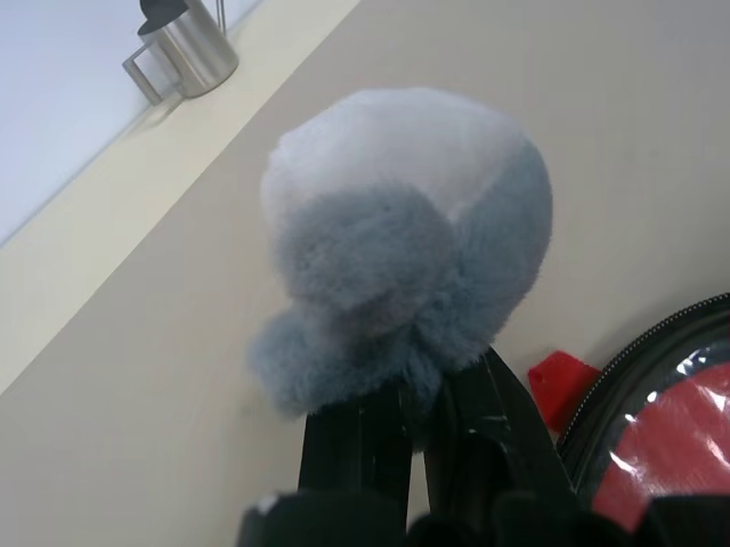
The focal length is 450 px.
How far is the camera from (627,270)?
0.189m

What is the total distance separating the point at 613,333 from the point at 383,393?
0.147m

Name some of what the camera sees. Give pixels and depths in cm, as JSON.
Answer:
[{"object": "grey fluffy pom", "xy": [405, 245], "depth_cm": 6.0}]

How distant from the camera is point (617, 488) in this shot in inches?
5.25

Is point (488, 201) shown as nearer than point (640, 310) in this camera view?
Yes

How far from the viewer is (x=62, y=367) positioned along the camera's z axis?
0.301 metres

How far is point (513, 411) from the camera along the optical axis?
0.207 feet

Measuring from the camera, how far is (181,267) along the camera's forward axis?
1.034 ft

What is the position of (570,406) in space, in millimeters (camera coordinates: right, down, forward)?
(71, 45, 156)

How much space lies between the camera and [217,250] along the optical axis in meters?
0.310

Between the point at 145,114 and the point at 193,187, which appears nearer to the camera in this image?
the point at 193,187

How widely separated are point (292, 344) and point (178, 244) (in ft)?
0.994

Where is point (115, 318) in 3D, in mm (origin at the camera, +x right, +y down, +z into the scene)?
(-174, 29, 310)

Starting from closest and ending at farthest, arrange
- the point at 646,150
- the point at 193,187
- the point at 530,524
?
1. the point at 530,524
2. the point at 646,150
3. the point at 193,187

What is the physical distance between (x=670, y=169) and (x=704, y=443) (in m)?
0.133

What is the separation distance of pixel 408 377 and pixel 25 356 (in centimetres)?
37.1

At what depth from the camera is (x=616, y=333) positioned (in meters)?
0.176

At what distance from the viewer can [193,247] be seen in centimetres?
32.5
